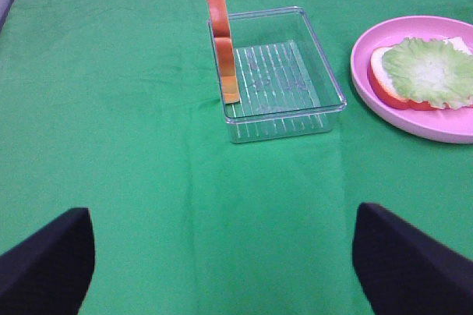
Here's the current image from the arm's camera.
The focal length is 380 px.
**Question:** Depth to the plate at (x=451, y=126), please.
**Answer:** 43.9 cm.

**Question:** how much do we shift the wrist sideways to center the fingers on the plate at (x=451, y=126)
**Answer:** Right by 26.4 cm.

